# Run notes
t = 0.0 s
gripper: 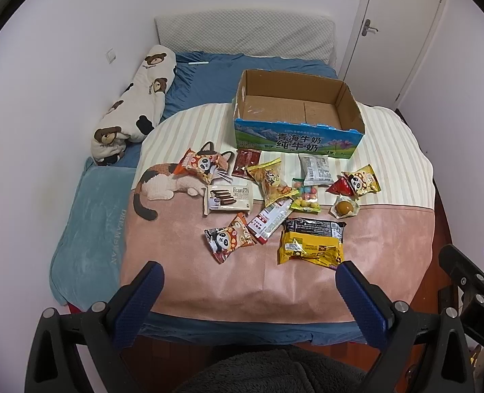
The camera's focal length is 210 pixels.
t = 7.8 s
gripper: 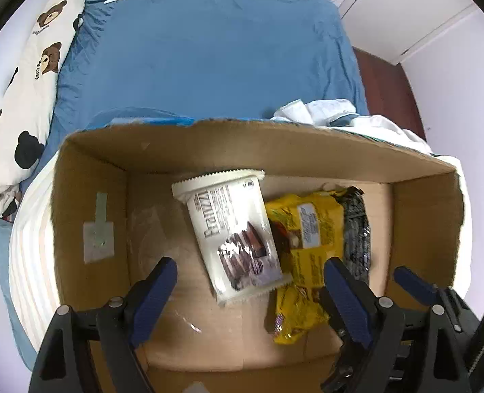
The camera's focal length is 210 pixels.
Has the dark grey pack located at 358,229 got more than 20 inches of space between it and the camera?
No.
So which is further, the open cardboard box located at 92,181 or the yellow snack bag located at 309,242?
The yellow snack bag.
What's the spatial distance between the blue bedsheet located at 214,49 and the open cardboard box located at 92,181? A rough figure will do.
Approx. 27 inches.
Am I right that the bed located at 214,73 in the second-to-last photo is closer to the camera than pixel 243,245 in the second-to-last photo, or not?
No.
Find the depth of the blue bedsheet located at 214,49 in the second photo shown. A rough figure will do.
Approx. 23 inches.
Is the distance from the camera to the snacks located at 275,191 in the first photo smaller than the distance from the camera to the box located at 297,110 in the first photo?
Yes.
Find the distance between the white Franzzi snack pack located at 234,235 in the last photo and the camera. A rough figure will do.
Approx. 7 inches.
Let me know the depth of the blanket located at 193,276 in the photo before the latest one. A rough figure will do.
Approx. 17 inches.
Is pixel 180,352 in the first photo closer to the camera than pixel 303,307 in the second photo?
No.
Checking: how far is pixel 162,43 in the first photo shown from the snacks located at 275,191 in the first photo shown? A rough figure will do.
Approx. 72 inches.
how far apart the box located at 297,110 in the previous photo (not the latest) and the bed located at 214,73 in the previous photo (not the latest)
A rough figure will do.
Approx. 42 inches.
